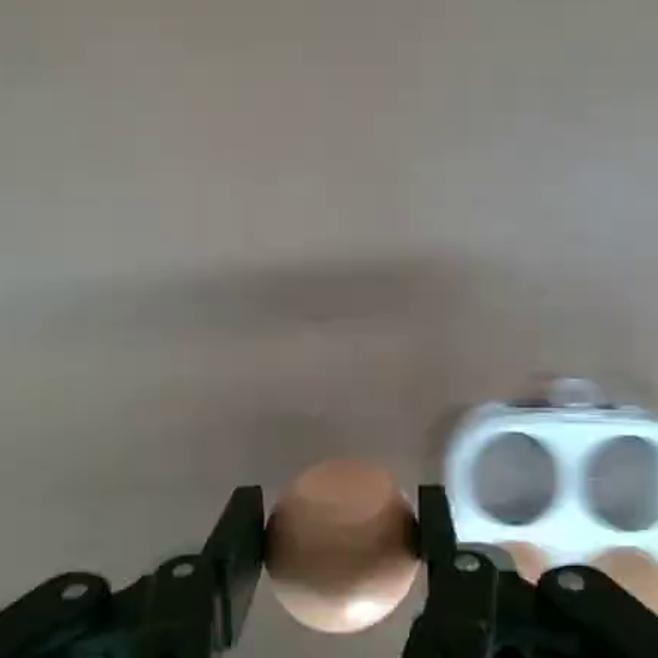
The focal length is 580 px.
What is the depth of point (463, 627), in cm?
8.2
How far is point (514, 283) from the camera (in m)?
0.261
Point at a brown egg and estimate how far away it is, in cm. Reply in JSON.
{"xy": [341, 564], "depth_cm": 14.3}
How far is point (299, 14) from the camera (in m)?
0.262
